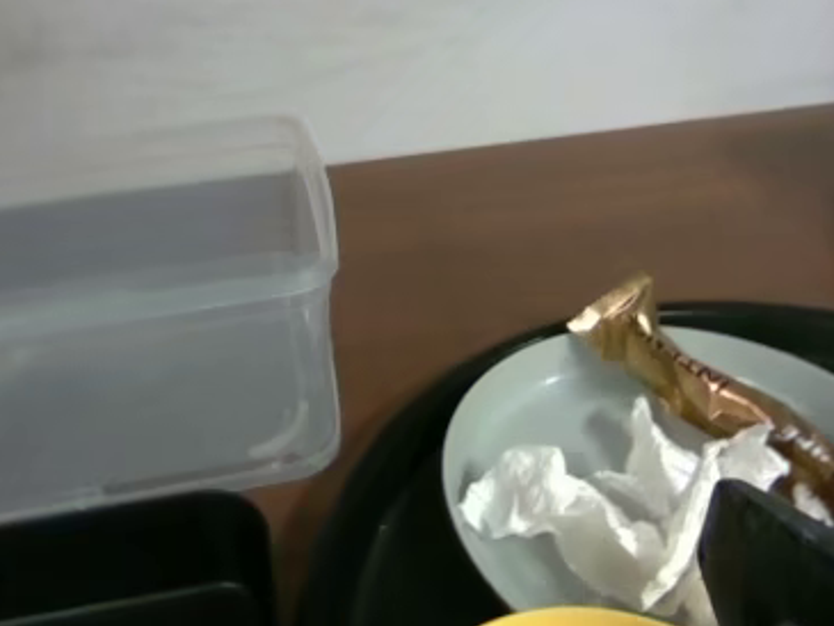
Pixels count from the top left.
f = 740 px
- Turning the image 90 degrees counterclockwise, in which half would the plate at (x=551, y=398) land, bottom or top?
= top
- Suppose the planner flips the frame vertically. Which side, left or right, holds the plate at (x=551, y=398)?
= right
